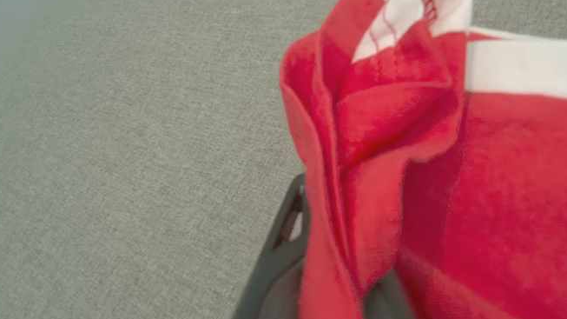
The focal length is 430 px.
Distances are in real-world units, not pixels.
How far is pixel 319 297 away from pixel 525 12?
0.572ft

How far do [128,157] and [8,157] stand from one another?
13.4cm

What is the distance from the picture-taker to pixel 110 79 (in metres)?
0.307

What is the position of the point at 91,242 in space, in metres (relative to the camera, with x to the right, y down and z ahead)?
(-0.102, 0.045, 0.237)

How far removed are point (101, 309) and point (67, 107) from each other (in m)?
0.168

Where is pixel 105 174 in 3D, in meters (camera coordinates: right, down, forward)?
(-0.104, 0.009, 0.258)

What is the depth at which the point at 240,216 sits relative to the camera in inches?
7.76

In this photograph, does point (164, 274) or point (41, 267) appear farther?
point (41, 267)

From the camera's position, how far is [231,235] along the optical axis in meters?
0.194

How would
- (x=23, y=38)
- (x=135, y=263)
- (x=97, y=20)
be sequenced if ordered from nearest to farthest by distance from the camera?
1. (x=135, y=263)
2. (x=97, y=20)
3. (x=23, y=38)

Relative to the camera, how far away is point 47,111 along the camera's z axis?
32.9 cm

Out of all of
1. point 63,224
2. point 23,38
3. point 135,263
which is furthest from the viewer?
point 23,38

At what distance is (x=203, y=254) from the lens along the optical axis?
0.197m

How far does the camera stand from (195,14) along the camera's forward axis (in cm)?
30.0

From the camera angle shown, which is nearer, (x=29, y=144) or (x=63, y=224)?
(x=63, y=224)

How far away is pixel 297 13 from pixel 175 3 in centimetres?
11.8

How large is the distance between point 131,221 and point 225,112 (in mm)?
75

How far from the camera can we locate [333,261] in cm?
7.5

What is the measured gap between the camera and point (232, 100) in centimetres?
23.7

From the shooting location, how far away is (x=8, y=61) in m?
0.438

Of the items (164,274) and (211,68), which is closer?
(164,274)

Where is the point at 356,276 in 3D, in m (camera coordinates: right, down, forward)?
(0.013, 0.021, 0.075)

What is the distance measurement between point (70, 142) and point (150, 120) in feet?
0.229
